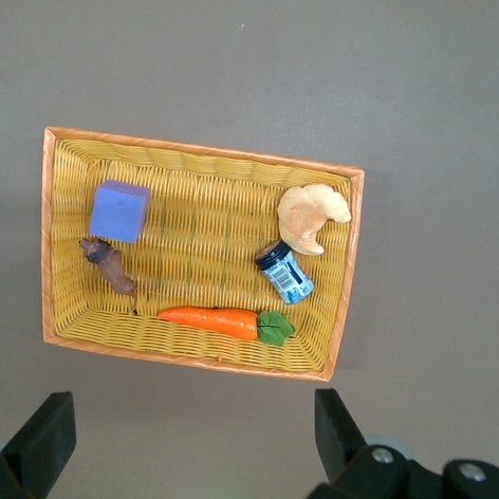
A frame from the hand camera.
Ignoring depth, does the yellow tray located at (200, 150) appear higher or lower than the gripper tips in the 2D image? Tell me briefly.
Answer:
In the 2D image, the yellow tray located at (200, 150) appears higher than the gripper tips.
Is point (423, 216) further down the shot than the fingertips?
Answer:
No.
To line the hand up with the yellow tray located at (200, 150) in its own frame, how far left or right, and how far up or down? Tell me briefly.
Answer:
You'd move 0.5 inches to the left and 5.4 inches up.
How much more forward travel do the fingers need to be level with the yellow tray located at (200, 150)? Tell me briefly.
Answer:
13.6 inches.
